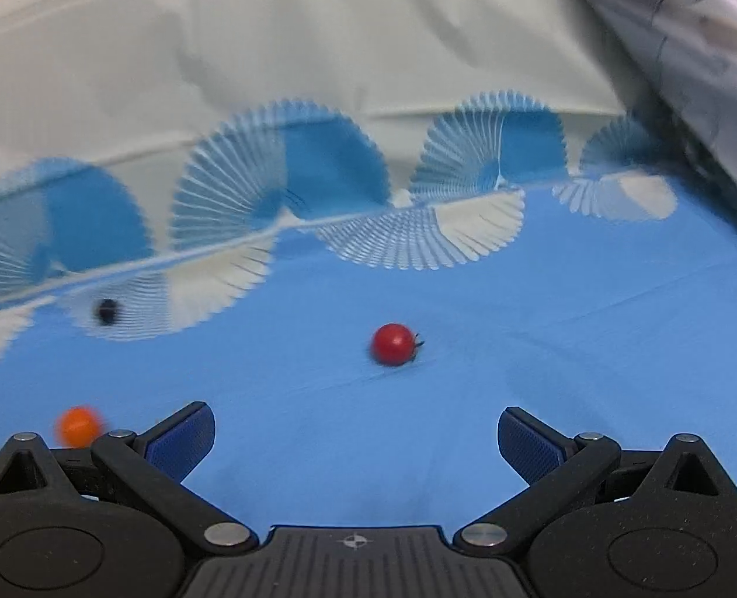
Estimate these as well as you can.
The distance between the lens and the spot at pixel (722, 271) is 38.7 cm.
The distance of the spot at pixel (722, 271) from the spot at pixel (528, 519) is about 51.1 cm.
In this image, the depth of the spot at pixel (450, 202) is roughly 52.4 cm.
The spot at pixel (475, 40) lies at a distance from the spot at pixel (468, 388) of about 44.2 cm.
